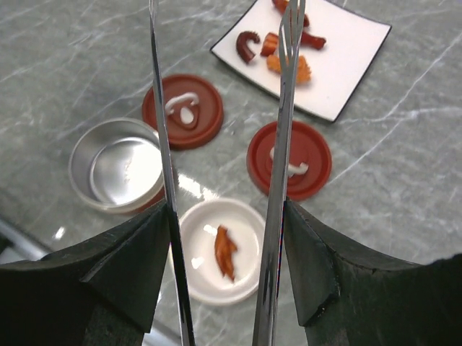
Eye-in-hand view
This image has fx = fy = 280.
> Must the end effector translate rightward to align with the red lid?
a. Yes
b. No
a.
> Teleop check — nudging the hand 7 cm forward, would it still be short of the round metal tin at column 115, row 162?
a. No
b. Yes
b.
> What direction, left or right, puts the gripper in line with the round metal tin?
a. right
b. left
b.
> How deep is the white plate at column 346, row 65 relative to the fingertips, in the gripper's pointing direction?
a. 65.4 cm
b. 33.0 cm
b.
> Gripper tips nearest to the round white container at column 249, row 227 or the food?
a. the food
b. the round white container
b.
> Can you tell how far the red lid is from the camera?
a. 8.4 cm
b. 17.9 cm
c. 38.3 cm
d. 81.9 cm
c.
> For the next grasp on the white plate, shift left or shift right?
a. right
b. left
a.
